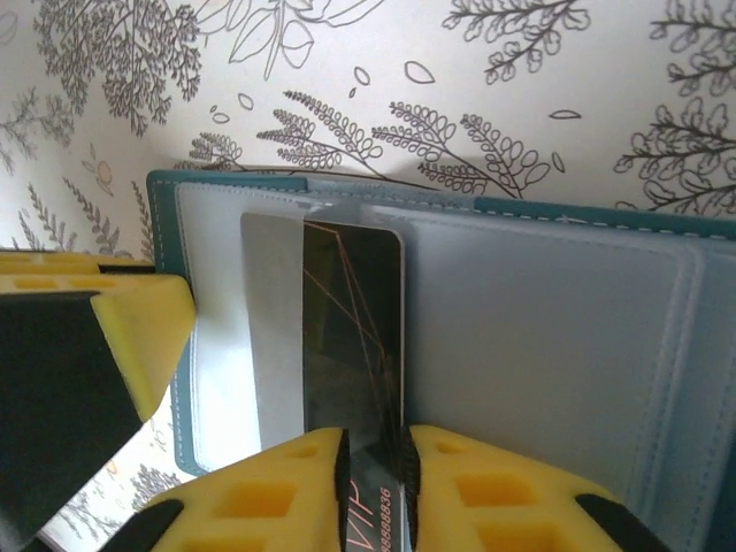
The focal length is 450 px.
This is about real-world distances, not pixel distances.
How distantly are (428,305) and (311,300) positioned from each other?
0.029 metres

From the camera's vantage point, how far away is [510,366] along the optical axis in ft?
0.277

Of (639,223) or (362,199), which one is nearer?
(639,223)

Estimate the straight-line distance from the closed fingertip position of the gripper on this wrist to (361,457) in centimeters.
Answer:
1.4

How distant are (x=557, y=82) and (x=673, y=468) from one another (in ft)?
0.223

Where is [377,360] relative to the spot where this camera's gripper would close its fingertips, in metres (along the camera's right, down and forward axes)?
(0.000, -0.017, 0.003)

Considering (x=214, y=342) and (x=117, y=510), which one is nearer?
(x=214, y=342)

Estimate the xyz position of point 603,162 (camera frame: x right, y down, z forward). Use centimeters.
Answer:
(4.0, -1.9, 7.7)

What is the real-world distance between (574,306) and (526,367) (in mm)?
15

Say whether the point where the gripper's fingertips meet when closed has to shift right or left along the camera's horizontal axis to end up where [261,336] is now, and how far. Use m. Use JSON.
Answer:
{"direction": "left", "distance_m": 0.031}

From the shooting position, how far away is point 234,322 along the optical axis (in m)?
0.130

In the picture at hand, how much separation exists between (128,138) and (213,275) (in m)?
0.055

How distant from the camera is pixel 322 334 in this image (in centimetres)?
10.4

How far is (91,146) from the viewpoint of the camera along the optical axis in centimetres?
15.2

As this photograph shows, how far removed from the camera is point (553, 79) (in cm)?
7.7

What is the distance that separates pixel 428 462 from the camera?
7.3 centimetres

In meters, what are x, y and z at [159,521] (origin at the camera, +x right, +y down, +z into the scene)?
(-0.028, 0.033, 0.059)

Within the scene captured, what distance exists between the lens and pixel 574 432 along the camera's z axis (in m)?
0.081

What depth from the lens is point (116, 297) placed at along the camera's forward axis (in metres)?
0.103

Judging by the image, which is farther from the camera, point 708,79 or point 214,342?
point 214,342

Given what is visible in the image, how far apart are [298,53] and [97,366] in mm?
84

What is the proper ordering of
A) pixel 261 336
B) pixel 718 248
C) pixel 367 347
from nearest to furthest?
pixel 718 248
pixel 367 347
pixel 261 336

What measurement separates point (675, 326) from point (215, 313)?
0.114 m

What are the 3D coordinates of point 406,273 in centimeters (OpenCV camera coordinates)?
(0.7, -0.1, 9.1)

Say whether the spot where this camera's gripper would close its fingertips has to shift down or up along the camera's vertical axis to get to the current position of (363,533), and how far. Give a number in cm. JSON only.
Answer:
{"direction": "down", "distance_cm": 2.5}

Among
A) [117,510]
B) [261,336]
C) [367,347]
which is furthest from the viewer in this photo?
[117,510]

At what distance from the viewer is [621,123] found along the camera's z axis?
74 mm
